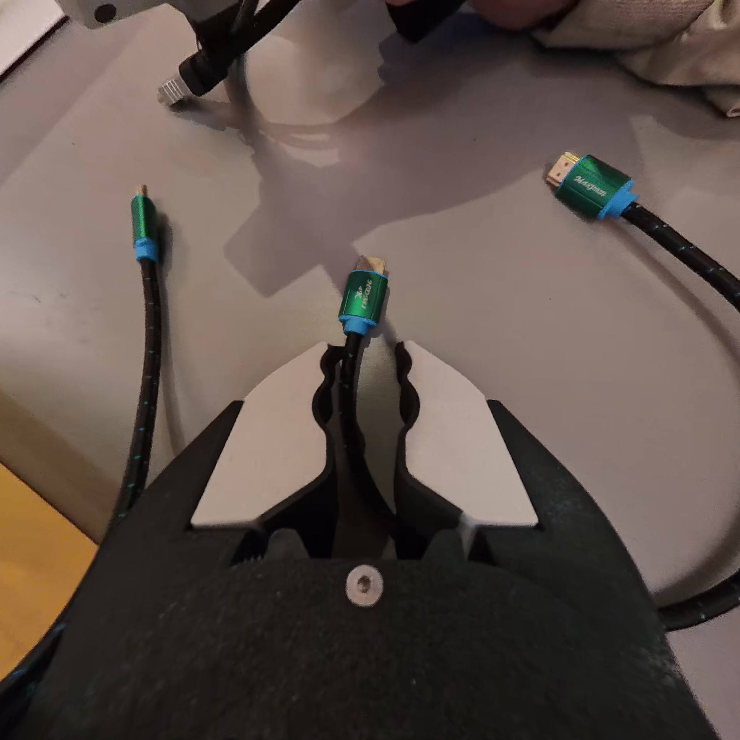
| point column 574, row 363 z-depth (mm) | 145 |
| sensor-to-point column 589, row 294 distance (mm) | 153 |
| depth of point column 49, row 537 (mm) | 122 |
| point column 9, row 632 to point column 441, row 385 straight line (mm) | 139 |
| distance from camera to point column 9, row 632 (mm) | 84 |
